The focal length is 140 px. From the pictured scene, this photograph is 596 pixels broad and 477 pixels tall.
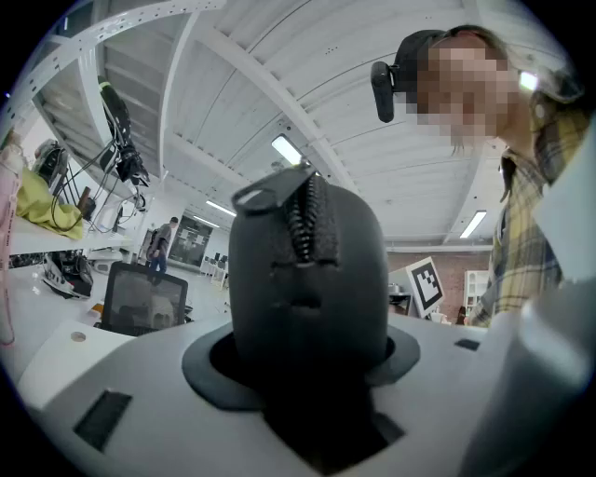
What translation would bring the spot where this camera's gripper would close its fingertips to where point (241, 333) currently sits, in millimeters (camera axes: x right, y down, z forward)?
(-36, -8, -54)

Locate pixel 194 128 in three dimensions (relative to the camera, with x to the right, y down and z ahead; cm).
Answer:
(-171.4, -177.6, 159.2)

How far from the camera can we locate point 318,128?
1.493m

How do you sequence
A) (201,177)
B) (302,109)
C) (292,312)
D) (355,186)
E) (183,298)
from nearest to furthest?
(292,312) < (183,298) < (302,109) < (355,186) < (201,177)

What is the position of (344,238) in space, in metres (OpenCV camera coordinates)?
(0.018, 0.000, 0.056)

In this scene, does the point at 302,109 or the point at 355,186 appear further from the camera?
the point at 355,186

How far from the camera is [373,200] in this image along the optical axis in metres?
2.594

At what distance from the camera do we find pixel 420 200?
2.159 metres

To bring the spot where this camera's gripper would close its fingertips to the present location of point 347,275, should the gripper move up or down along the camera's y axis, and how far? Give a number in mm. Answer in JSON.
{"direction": "up", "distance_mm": 39}

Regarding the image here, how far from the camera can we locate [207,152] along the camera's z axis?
2136 mm

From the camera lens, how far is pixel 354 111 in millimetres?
1183

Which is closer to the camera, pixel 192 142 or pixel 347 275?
pixel 347 275

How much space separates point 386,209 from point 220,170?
358.3cm

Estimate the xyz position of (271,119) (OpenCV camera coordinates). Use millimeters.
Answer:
(-374, -1520, 1472)

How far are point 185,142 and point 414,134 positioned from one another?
356.1 centimetres

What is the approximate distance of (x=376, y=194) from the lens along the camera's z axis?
2409 millimetres

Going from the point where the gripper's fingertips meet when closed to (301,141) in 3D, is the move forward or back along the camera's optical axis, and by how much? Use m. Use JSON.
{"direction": "forward", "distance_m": 1.623}

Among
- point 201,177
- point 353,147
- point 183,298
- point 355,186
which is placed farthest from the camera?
point 201,177

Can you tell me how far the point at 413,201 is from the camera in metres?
2.248

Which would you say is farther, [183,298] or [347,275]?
[183,298]

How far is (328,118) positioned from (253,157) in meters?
1.429

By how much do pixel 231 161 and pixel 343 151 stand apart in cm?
202.4

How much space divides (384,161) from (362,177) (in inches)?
18.08

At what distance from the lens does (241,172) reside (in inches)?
104.25

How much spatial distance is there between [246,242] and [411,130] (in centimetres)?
211.5

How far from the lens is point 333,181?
234.9cm

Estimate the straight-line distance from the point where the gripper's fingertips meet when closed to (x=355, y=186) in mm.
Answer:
2585
